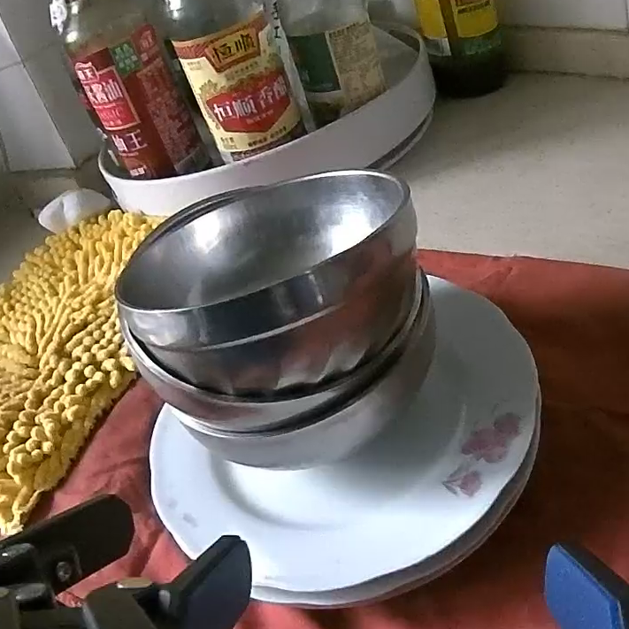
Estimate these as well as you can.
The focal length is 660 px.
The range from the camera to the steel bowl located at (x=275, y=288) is 0.191 m.
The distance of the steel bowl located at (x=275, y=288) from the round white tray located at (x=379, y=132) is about 0.302 m.
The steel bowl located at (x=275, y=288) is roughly 0.098 m across.
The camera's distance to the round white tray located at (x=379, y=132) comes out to 0.448 m.
